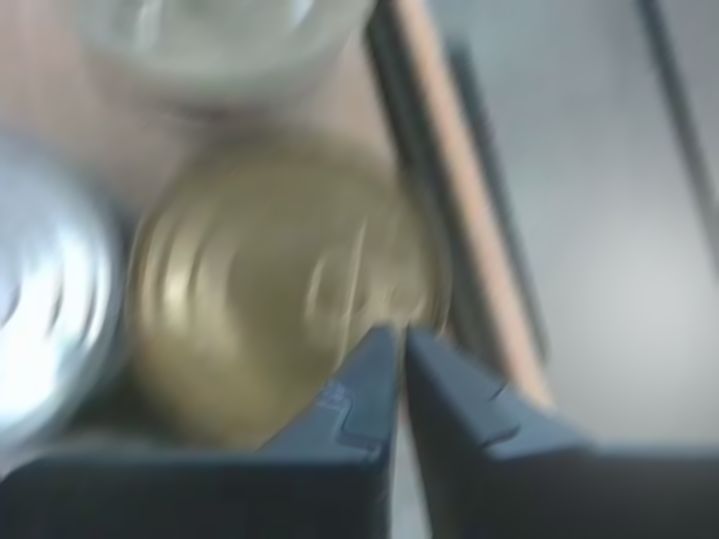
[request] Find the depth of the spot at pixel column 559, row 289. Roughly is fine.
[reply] 108 cm.
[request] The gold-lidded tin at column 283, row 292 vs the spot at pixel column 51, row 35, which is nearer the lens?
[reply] The gold-lidded tin at column 283, row 292.
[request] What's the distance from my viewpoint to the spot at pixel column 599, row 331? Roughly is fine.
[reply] 109 cm.
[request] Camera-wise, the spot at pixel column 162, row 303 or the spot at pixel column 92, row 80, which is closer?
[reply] The spot at pixel column 162, row 303.
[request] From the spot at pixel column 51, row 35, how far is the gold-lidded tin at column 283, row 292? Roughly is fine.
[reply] 15 cm.
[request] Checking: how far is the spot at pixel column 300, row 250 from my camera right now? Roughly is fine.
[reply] 14 cm.
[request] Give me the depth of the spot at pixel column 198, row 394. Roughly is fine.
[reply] 13 cm.
